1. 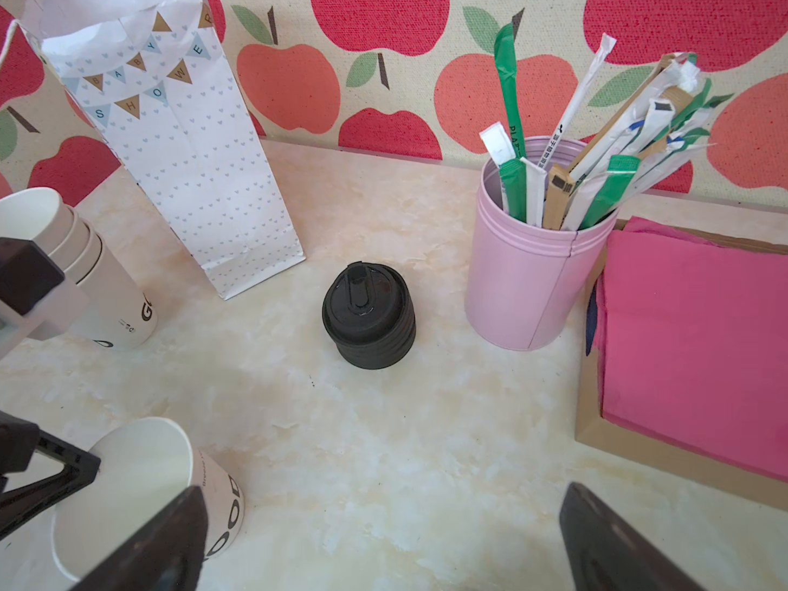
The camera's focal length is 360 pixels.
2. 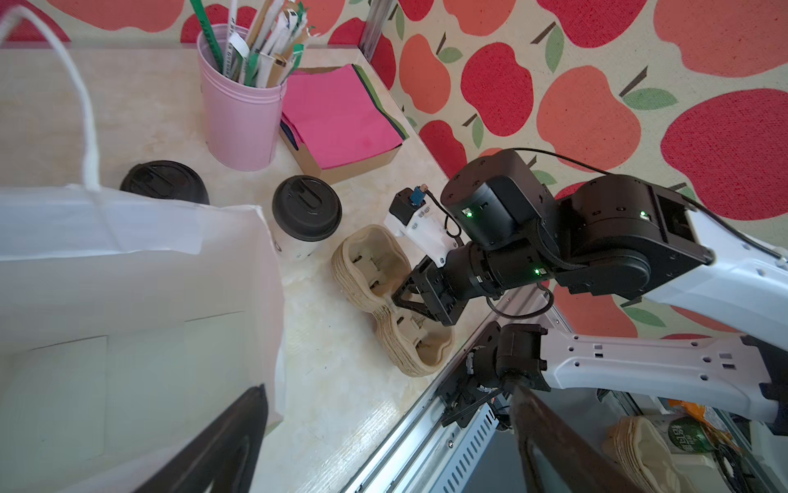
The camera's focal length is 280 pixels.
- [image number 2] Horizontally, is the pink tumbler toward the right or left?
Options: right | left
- left
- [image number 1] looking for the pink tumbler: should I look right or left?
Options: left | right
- right
